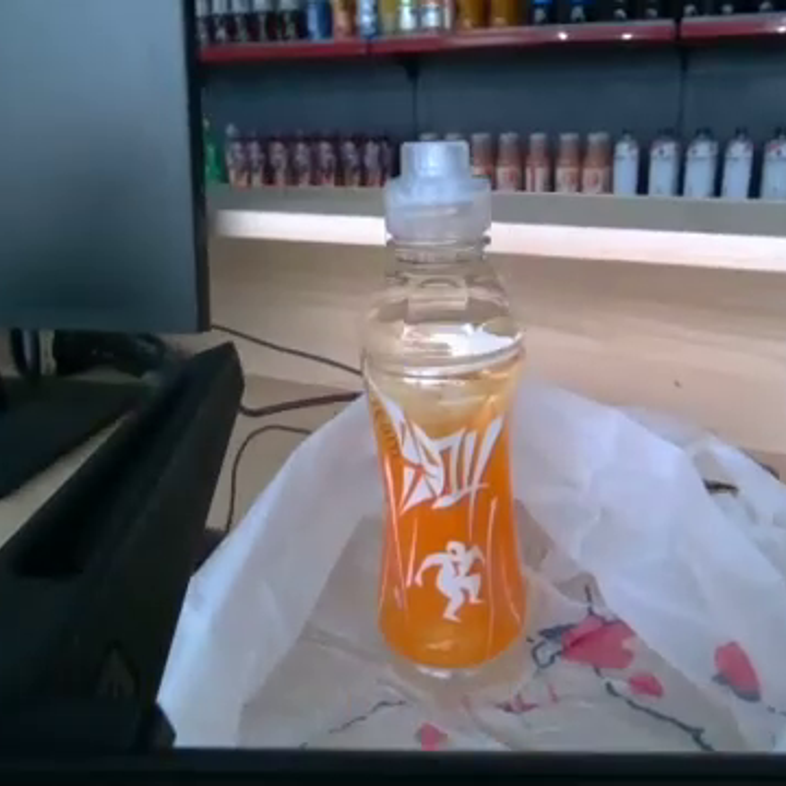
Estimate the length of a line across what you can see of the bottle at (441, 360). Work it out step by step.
Actual size ≈ 22.4 cm
Edge pixels: (438, 147), (447, 675)
Size in pixels = √((447 − 438)² + (675 − 147)²) = 528 px
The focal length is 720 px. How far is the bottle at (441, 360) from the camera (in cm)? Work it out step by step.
Distance from the camera = focal length × actual size ÷ size in pixels = 720 × 22.4 ÷ 528 = 30.5 cm
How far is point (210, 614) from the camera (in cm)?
27.1
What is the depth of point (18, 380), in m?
0.659
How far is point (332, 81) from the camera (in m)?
2.025
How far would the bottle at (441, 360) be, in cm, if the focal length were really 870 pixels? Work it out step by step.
Distance from the camera = focal length × actual size ÷ size in pixels = 870 × 22.4 ÷ 528 = 36.9 cm
